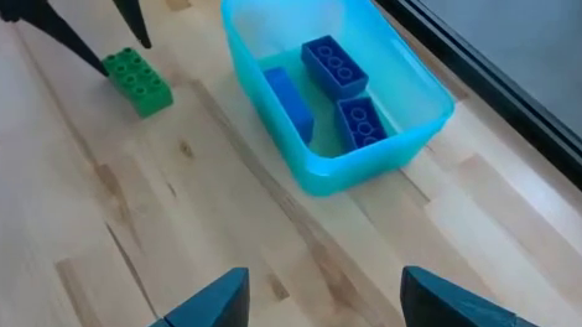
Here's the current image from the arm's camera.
The lateral correction needed for the translucent teal bin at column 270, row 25 is to the left.
Measured along the approach axis, the fingertips are short of the translucent teal bin by 12 in.
In the gripper's camera frame, the direction toward the translucent teal bin is up.
